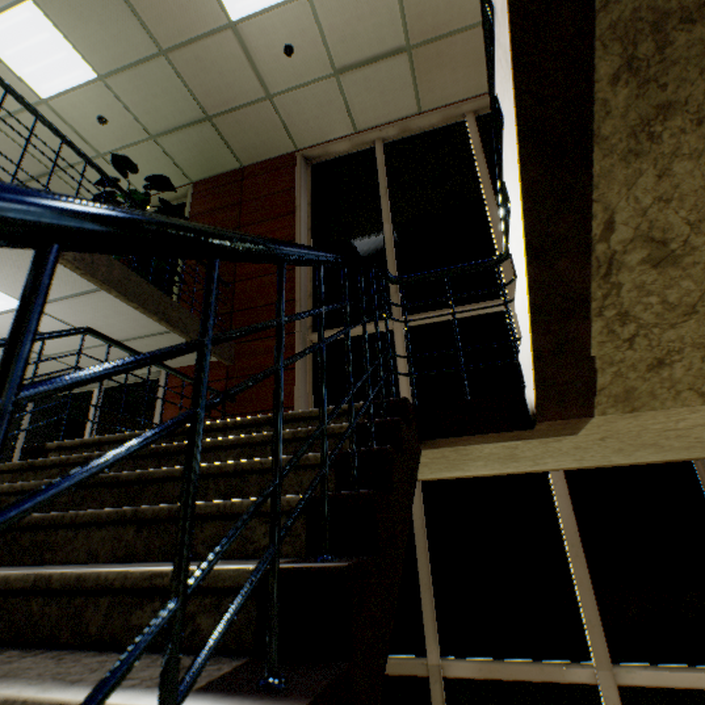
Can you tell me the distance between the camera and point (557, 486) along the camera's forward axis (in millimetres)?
4122

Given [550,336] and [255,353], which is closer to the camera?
[550,336]

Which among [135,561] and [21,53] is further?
[21,53]

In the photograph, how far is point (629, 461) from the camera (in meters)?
3.65

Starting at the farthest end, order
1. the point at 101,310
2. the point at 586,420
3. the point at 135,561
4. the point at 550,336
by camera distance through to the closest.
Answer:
the point at 101,310 > the point at 586,420 > the point at 550,336 > the point at 135,561

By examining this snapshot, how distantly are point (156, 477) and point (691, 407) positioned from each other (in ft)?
7.82

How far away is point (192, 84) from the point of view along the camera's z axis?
5.61 meters

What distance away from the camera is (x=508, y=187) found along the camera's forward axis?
5.44 feet

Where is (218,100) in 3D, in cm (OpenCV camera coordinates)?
(-193, -362, 585)

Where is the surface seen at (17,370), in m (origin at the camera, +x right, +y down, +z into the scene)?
(-0.32, 0.02, 0.40)

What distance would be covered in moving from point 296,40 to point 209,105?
1.60 meters

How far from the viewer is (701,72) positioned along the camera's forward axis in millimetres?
1214

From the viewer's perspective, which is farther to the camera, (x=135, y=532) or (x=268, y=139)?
(x=268, y=139)

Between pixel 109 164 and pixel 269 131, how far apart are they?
279 centimetres

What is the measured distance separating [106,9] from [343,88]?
2.97 m

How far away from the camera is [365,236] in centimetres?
593

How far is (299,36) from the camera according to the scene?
5124 millimetres

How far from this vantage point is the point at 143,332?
15.7 ft

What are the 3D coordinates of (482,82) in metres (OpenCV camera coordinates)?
(1.83, -3.83, 5.83)

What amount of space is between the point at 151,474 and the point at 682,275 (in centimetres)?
226

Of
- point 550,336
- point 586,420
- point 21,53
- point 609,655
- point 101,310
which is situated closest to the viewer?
point 550,336

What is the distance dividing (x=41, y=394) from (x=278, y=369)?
569 millimetres

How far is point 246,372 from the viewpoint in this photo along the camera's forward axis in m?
5.48
